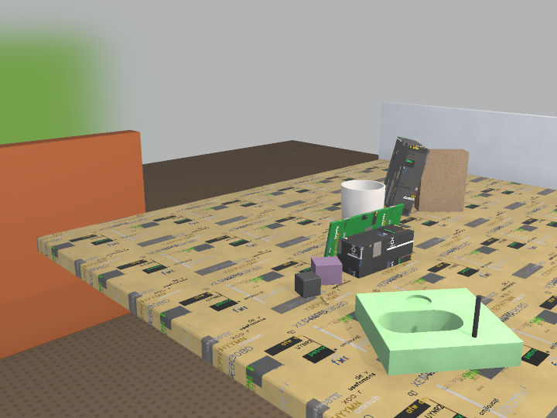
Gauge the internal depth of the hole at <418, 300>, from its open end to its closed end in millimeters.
4
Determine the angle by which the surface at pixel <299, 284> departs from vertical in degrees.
0
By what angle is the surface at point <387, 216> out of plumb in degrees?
11
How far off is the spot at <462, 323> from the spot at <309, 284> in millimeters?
223
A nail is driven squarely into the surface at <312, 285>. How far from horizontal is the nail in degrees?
0
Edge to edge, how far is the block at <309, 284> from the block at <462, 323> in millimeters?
74
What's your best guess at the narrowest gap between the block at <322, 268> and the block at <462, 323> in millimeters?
101
